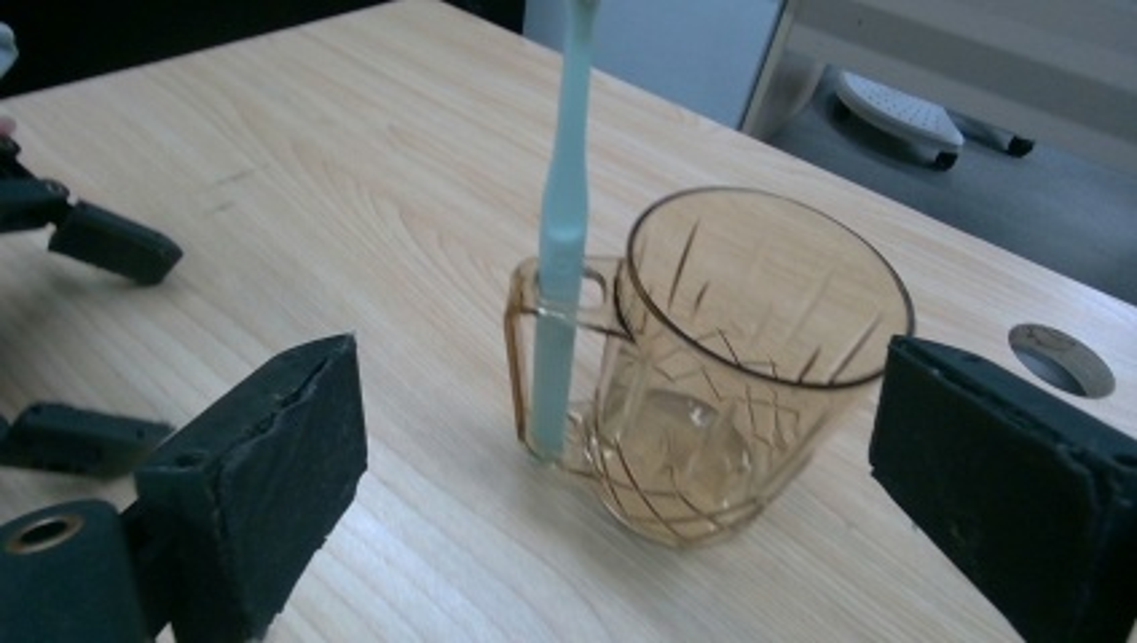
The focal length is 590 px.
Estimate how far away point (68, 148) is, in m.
0.318
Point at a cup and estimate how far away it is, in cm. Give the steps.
Position in the image: (752, 314)
Edges: (570, 469), (803, 203)
Apparent size = √((803 - 570)² + (469 - 203)²) = 354 px
True size ≈ 12.1 cm
Depth = focal length × true size / apparent size = 590 × 12.1 / 354 = 20.2 cm
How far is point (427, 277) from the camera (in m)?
0.282
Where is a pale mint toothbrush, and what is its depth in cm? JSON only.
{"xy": [567, 186], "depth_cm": 14.2}
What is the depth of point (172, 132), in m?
0.341
